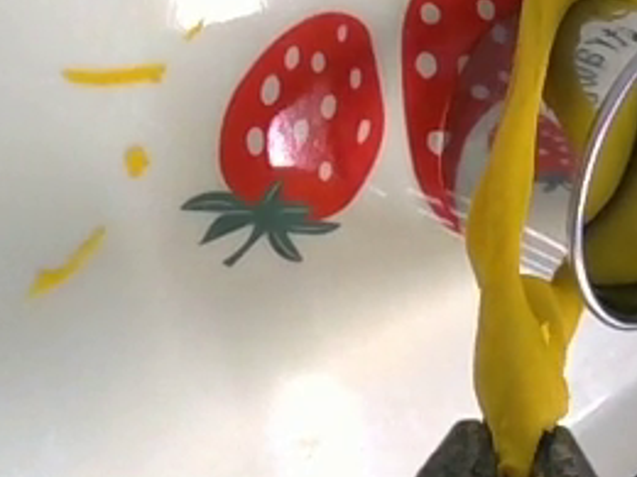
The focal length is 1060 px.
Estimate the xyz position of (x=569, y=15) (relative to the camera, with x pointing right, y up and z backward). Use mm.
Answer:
(46, 41, -191)

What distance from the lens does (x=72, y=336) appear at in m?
0.166

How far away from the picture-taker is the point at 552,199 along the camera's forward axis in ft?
0.609

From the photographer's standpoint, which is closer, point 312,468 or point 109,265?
point 109,265

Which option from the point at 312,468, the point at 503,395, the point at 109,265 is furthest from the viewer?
the point at 312,468

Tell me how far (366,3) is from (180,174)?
0.042 m

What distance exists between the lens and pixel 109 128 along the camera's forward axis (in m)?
0.158

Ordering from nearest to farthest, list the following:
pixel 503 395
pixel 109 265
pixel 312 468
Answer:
1. pixel 503 395
2. pixel 109 265
3. pixel 312 468

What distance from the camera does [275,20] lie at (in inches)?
6.62

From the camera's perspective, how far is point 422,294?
8.19 inches

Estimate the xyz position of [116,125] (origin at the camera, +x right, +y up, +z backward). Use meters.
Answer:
(-0.028, 0.016, -0.159)

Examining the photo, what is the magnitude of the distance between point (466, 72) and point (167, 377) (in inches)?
2.98

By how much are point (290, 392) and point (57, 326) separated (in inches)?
1.88

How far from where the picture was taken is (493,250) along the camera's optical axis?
0.152m

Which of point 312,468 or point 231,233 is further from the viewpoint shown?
point 312,468

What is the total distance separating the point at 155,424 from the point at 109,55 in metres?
0.061

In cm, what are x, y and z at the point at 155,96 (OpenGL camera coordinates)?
(-2.2, 2.0, -16.1)

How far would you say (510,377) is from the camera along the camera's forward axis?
13.7 centimetres

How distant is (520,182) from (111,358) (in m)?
0.069

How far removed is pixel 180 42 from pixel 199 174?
0.068 feet

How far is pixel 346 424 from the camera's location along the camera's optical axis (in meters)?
0.207

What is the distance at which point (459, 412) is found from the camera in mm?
227
